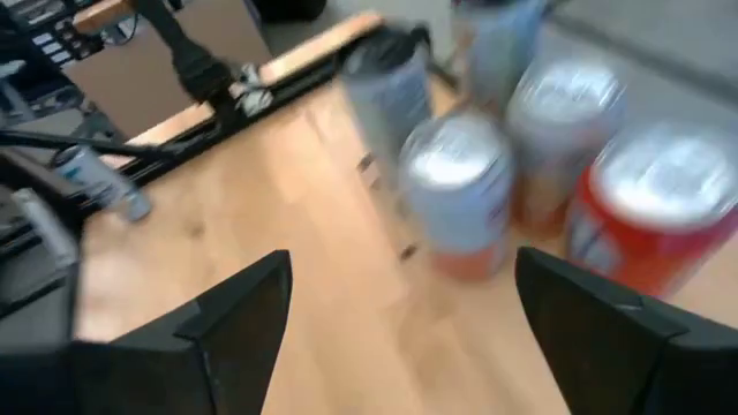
[request] Taking the top-left corner as the origin, which would have the maximum y pixel coordinate, the black-topped can at (385,74) or the silver can at (457,156)?
[reply] the silver can
[request] Would a coin placed midway between the red can at (652,219) and the black-topped can at (385,74) be on the right of the black-topped can at (385,74) in the photo?
[reply] yes
[request] Listing the black-topped can at (385,74) and the red can at (652,219) by position from left to right, someone accidentally reversed the order. Which ended up last, the black-topped can at (385,74) or the red can at (652,219)?
[reply] the black-topped can
